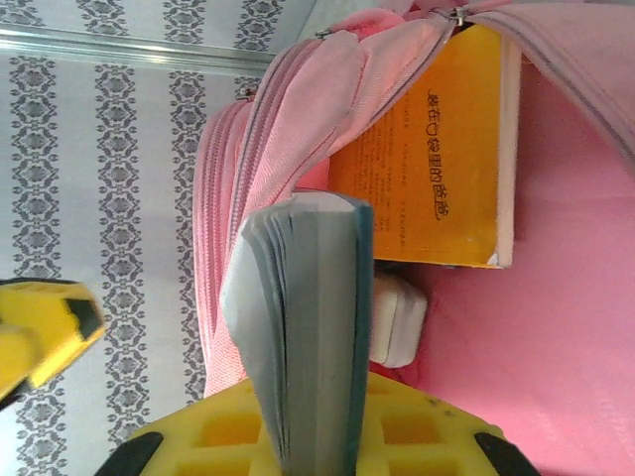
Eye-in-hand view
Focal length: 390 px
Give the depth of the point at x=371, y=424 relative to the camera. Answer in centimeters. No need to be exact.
7 cm, roughly.
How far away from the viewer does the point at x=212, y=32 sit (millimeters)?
751 mm.
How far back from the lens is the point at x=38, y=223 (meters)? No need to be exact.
That's 0.69 m.
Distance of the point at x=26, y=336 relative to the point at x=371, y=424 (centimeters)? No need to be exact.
They're about 15 cm apart.
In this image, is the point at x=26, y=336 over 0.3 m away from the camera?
no
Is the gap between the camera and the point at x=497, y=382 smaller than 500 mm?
yes
